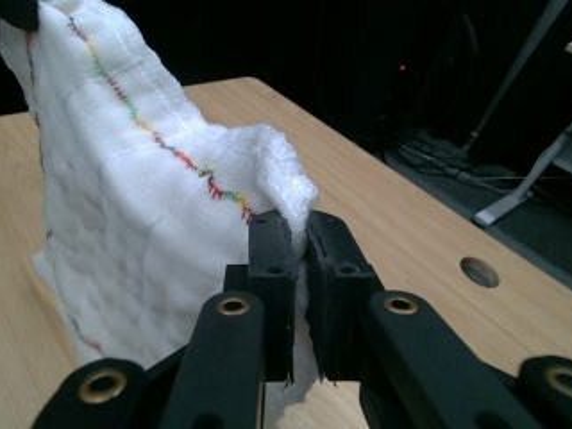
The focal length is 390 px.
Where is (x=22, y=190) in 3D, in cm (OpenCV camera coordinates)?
(-29.6, -2.7, 41.5)

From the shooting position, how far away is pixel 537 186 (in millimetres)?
2013

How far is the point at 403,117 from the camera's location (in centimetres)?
193.5

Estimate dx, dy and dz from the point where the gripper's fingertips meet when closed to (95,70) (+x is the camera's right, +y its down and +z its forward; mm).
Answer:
(-88, -74, 58)

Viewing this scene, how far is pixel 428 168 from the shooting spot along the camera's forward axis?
6.647 ft

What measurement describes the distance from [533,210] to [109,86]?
2207mm

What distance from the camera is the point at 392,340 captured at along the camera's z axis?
6.3 centimetres

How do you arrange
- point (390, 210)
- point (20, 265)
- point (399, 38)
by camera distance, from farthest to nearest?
point (399, 38) > point (390, 210) > point (20, 265)

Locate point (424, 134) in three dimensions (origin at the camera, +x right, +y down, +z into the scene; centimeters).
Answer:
(79.2, -45.8, 228.3)

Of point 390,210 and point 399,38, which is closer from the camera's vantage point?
point 390,210

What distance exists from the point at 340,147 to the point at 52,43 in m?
0.51

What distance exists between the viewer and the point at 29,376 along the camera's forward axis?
28.1 cm

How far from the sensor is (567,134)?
5.751 feet

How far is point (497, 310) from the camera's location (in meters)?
0.46

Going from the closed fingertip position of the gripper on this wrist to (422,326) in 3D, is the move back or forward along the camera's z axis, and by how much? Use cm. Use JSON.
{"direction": "back", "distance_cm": 4.7}

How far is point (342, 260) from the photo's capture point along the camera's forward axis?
0.08 m

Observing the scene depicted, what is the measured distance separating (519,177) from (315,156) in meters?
1.84

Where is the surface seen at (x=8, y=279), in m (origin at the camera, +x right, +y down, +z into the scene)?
(-0.252, 0.059, 0.334)

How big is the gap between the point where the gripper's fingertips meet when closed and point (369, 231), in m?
0.41

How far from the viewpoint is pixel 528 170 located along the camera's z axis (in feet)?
6.88

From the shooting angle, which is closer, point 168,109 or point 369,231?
point 168,109

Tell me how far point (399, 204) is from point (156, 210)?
46.3 centimetres

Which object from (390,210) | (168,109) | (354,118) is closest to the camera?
(168,109)

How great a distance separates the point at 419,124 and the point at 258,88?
5.824ft

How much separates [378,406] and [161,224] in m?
0.11

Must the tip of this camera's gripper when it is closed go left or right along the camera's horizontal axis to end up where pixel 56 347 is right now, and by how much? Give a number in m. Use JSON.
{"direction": "left", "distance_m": 0.188}

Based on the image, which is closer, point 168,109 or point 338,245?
point 338,245
